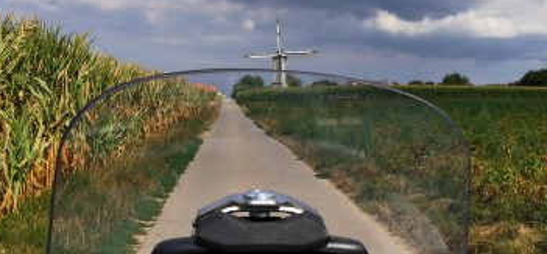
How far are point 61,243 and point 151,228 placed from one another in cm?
21

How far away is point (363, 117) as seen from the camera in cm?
207

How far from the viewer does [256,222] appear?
1725 millimetres

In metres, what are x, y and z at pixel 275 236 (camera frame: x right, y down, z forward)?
(0.00, 0.24, 1.68)

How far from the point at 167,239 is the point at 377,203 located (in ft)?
1.87

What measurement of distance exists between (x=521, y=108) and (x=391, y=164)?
3632cm

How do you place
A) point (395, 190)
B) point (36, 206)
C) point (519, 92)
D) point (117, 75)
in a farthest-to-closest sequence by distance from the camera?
point (519, 92)
point (117, 75)
point (36, 206)
point (395, 190)

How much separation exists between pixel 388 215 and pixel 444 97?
6832 cm

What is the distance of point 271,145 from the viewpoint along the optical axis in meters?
2.15

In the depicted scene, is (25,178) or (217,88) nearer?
(217,88)

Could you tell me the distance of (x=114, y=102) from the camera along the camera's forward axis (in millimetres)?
1916

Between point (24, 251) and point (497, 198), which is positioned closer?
point (24, 251)

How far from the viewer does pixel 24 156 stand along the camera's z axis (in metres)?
8.27

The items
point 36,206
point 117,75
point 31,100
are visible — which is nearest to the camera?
point 36,206

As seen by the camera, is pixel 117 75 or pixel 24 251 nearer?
pixel 24 251

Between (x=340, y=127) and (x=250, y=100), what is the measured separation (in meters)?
0.26

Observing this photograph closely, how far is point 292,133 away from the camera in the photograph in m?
2.17

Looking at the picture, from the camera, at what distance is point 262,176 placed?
203 centimetres

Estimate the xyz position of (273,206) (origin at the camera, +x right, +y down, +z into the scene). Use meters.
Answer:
(0.00, 0.18, 1.76)

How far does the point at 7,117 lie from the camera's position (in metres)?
8.32

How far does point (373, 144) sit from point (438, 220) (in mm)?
268

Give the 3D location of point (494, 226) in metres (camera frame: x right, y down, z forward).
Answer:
(2.49, 1.12, 8.63)

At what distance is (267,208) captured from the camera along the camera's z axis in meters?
1.76
